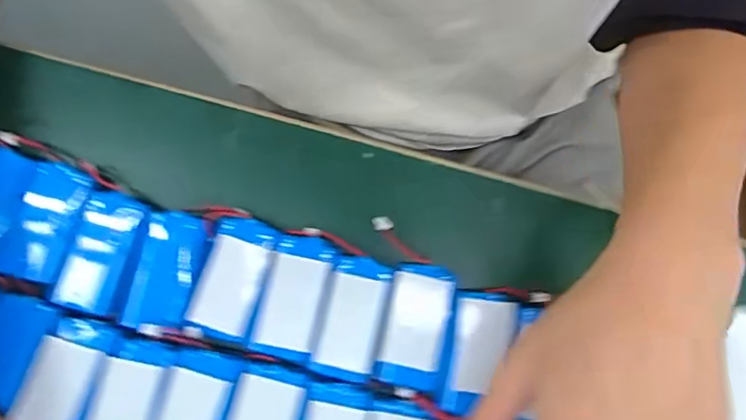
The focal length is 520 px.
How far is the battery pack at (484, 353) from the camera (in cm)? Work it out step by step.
Opposite edges: (485, 292), (464, 416)
Real size ≈ 7.2 cm
Size in the image = √((485 − 464)² + (416 − 292)²) = 126 px
Depth = focal length × real size / size in the image = 520 × 7.2 / 126 = 29.7 cm
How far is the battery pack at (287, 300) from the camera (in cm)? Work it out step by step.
Opposite edges: (310, 236), (277, 359)
Real size ≈ 7.3 cm
Size in the image = √((310 − 277)² + (359 − 236)²) = 127 px
Depth = focal length × real size / size in the image = 520 × 7.3 / 127 = 29.9 cm
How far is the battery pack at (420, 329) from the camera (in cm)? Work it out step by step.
Opposite edges: (433, 266), (406, 392)
Real size ≈ 7.4 cm
Size in the image = √((433 − 406)² + (392 − 266)²) = 129 px
Depth = focal length × real size / size in the image = 520 × 7.4 / 129 = 29.8 cm
